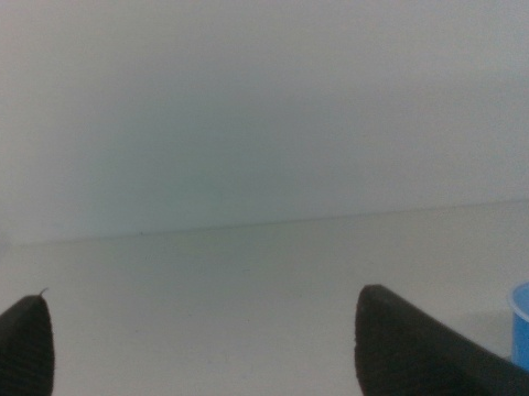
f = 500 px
> Could you estimate how far the cup is from the fingertips of the gripper? (Unit: inches)
About 12.8 inches
